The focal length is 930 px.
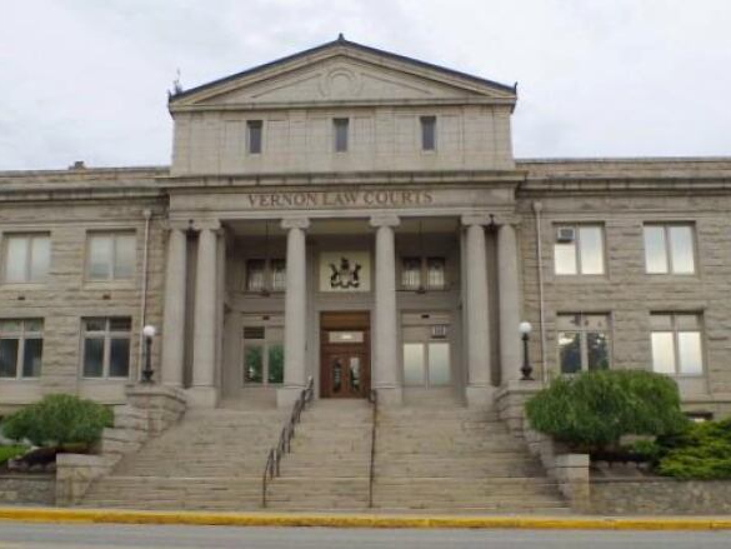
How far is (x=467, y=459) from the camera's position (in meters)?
23.4

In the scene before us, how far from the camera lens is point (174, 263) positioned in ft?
104

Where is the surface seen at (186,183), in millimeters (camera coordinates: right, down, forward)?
(-6071, -3099, 31593)

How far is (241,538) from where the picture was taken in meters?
14.1

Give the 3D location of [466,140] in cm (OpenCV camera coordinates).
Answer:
(348, -460, 3225)

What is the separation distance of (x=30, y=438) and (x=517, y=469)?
1210 centimetres

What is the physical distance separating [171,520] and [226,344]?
55.6ft

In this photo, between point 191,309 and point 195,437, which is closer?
point 195,437

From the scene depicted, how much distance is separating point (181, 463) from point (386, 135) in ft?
46.5

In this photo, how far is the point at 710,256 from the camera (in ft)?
107

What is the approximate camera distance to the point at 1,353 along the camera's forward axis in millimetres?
33187

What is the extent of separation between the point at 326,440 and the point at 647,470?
8.37m

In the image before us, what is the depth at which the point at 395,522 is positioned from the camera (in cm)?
1686

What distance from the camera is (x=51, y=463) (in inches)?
923

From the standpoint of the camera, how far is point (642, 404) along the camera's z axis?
70.5 feet

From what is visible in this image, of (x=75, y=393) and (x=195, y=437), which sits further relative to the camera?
(x=75, y=393)

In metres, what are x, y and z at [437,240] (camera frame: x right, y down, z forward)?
(2.68, -1.25, 34.64)

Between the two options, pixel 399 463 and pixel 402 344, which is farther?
pixel 402 344

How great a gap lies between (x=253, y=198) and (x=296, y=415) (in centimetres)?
857

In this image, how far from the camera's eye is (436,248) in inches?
1369

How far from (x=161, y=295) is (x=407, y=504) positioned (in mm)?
15651
